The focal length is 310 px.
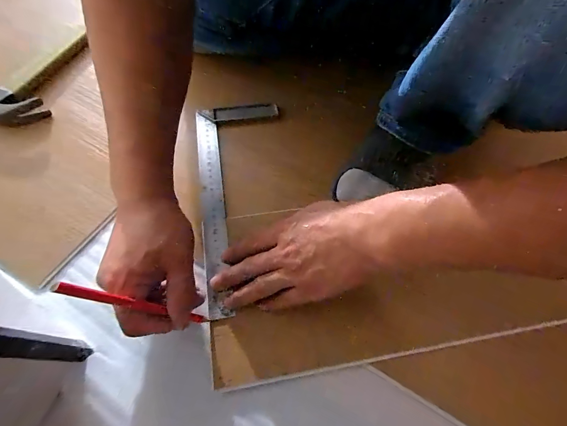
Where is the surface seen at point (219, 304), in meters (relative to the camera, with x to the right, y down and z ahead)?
(-0.068, 0.097, 0.324)

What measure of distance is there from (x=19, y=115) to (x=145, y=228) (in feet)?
1.029

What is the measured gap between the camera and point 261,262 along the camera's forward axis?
0.308 metres

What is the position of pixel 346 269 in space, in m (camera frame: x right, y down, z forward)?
(0.055, 0.050, 0.267)

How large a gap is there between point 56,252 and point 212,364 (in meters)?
0.248

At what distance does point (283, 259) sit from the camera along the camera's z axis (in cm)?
29.3

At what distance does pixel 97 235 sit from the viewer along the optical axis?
14.44 inches

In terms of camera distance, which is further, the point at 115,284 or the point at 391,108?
the point at 391,108

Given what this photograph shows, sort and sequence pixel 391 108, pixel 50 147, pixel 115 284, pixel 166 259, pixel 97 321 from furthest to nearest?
pixel 50 147 → pixel 391 108 → pixel 97 321 → pixel 166 259 → pixel 115 284

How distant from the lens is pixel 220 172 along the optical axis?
407mm

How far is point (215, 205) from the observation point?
384mm

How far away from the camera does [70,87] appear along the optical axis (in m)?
0.458

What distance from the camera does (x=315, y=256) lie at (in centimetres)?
27.7

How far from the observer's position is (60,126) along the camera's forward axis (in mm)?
439

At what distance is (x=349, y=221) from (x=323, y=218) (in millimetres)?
27

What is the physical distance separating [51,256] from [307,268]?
321 millimetres

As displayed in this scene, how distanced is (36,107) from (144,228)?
32.3 cm

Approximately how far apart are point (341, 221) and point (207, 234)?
171mm

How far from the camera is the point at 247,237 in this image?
34.5 cm

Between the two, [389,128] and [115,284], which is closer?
[115,284]

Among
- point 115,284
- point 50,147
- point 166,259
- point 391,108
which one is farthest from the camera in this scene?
point 50,147

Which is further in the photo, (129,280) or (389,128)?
(389,128)

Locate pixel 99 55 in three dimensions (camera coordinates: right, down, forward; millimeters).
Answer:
(-165, -141, 274)
